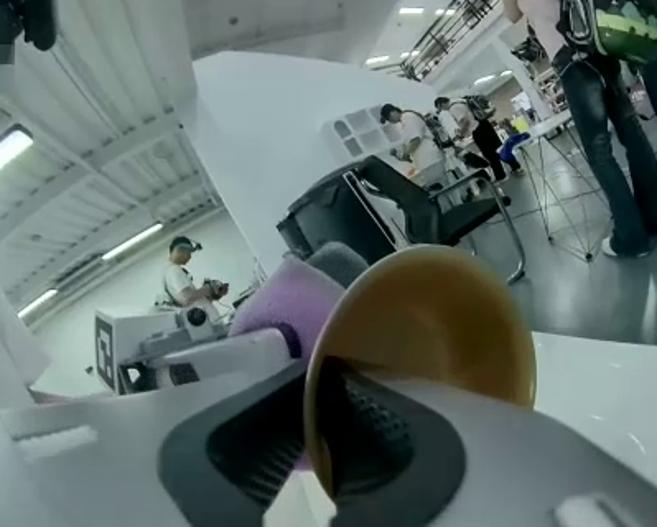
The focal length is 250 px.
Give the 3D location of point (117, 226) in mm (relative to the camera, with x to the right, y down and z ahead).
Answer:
(-3383, -521, 3239)

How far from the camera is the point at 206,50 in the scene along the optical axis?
4.03 meters

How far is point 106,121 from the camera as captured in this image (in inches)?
60.77

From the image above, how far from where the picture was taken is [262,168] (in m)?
2.59

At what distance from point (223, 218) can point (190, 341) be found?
5.17m

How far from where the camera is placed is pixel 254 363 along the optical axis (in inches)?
4.83

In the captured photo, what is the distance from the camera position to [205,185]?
374.0cm

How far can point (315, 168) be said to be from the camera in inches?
110.24

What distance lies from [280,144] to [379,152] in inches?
48.71

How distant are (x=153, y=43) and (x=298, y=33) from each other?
605.5cm

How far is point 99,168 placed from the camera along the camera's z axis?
70.41 inches

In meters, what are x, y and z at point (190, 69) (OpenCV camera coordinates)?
(-1.069, -1.471, 1.427)

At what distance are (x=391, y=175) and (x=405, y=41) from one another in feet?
29.27

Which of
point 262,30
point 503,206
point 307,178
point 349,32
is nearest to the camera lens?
point 503,206

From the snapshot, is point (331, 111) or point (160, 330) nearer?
point (160, 330)

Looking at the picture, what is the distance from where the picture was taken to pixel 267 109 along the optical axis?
2.65m

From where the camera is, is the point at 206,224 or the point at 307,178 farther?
the point at 206,224

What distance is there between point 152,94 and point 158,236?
11.340 ft

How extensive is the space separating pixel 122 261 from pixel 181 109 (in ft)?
13.13

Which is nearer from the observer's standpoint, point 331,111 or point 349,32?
point 331,111

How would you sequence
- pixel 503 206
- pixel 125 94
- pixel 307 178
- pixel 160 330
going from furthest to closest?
1. pixel 307 178
2. pixel 125 94
3. pixel 503 206
4. pixel 160 330

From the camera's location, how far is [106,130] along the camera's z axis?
5.372 ft

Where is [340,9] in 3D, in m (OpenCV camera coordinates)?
(0.363, -6.592, 4.588)
